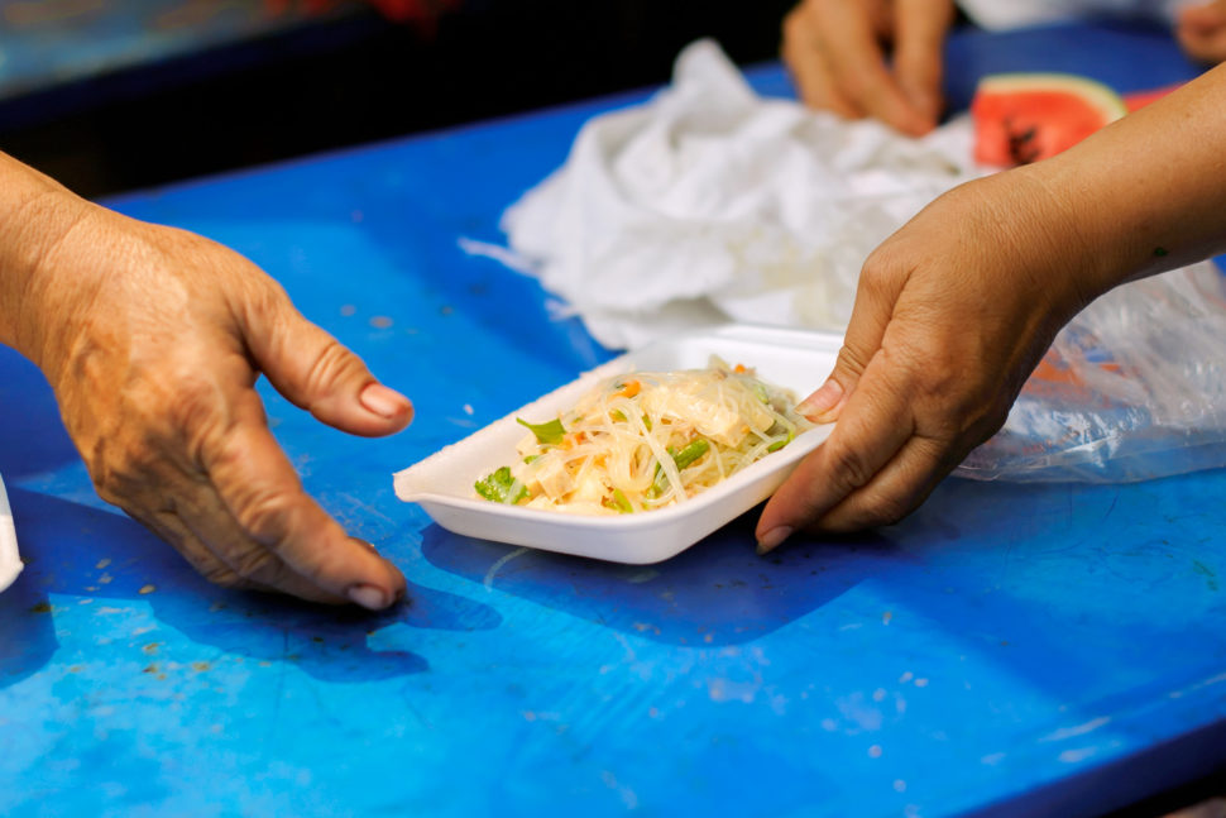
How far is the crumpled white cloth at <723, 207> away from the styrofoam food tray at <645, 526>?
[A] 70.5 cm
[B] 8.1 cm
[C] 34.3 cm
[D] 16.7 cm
[C]
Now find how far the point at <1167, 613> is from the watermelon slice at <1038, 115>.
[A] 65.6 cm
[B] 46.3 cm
[B]
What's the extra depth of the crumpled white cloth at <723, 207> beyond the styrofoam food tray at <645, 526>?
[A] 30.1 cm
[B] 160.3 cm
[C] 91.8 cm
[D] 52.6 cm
[A]
